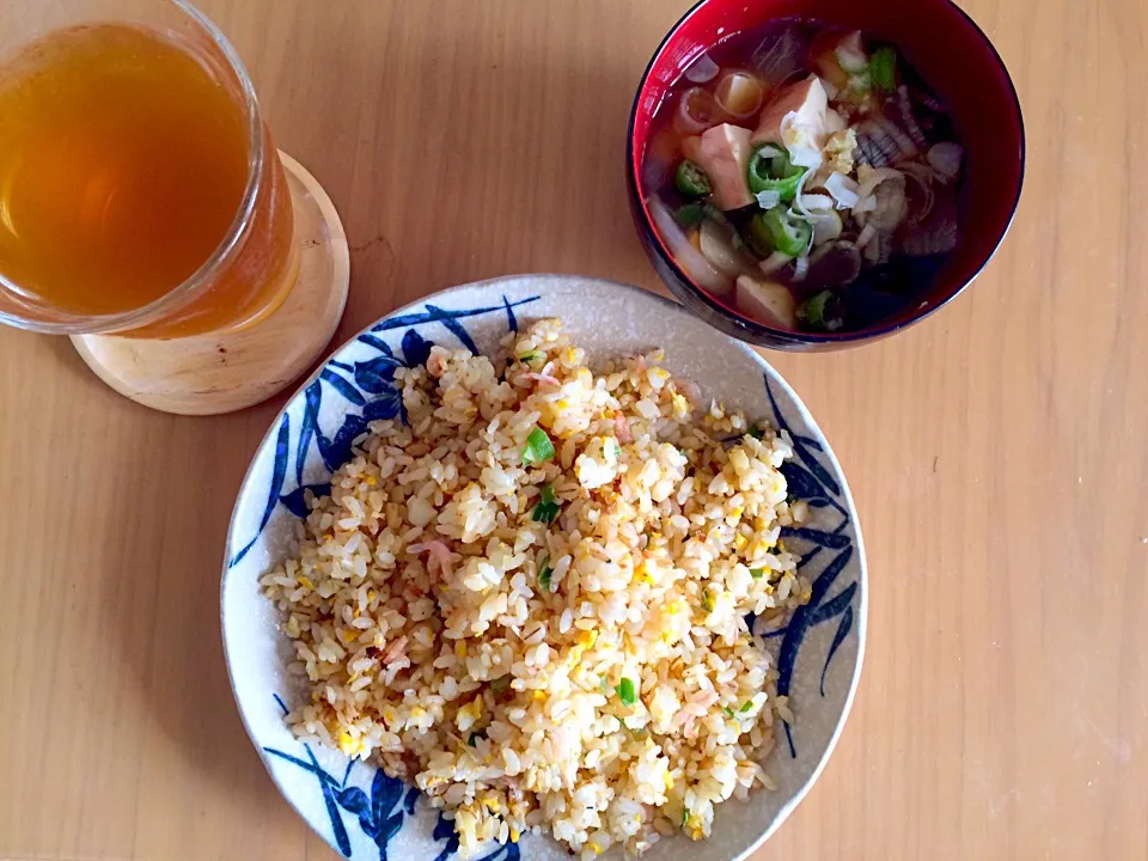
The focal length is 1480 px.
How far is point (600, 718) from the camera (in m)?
0.454
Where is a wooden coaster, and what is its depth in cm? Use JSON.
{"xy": [251, 347], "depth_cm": 47.8}
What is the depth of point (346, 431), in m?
0.473
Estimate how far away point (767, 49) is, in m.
0.467
